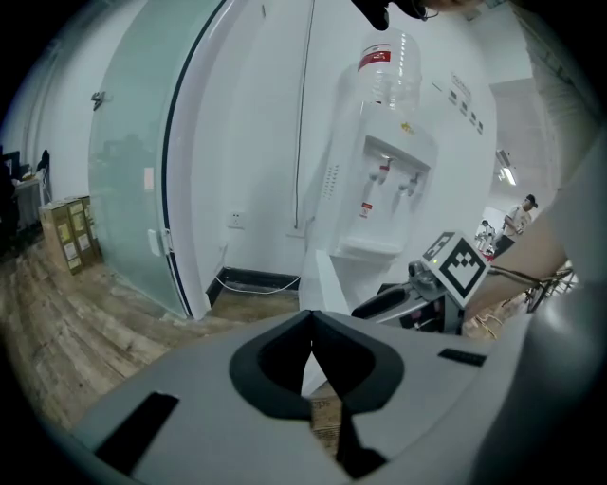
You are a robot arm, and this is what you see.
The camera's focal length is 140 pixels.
Prompt: Please tell me the depth of point x=179, y=288 as seen from the camera.
Response: ~0.421 meters.

Prompt: From the camera, how far is the dispenser at pixel x=384, y=190?
Response: ~0.390 meters.

Prompt: distance from camera to point x=302, y=183?
Response: ~0.589 meters.

Prompt: What is the distance between the camera and point x=275, y=337?
Response: ~0.070 meters.

Prompt: So is point x=338, y=252 further from the camera than 1 meter, would you say? Return a boolean.
Response: False

Prompt: Find the distance between point x=274, y=248 and the camera.
Response: ~0.706 meters.

Prompt: How far away does point x=368, y=138 sit from the point where this was shot?
Response: ~0.303 meters.

